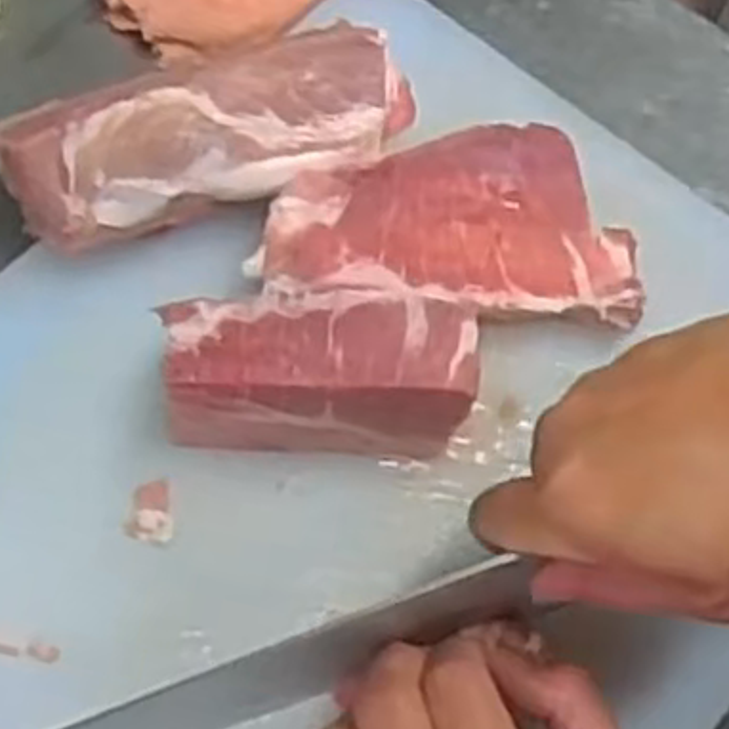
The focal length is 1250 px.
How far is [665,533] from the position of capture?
0.361 metres

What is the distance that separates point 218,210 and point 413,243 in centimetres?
8.5

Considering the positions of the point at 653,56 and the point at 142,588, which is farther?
the point at 653,56

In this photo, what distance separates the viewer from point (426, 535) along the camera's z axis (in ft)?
1.695

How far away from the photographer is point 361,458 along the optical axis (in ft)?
1.721

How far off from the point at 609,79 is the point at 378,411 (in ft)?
0.895

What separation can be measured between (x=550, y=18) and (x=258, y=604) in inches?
14.48

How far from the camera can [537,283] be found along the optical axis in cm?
53.6

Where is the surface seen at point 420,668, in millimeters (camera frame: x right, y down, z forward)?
(18, 100, 412)

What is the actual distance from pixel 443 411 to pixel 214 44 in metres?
0.258

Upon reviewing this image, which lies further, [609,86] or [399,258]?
[609,86]

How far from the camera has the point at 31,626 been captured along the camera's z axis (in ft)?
1.557

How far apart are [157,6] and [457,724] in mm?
398

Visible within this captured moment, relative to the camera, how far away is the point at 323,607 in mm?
497

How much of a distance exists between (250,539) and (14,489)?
0.097 metres

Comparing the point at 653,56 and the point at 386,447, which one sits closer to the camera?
the point at 386,447

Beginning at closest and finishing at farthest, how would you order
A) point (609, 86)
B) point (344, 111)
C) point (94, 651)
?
point (94, 651) < point (344, 111) < point (609, 86)

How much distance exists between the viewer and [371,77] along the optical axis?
0.524m

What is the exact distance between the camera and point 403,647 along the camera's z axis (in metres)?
0.422

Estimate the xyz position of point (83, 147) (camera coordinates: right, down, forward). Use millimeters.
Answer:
(-114, -88, 500)

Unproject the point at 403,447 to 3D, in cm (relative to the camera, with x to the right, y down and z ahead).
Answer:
(1.6, 3.4, 51.8)

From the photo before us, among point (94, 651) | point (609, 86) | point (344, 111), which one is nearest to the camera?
point (94, 651)

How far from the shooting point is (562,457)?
378mm
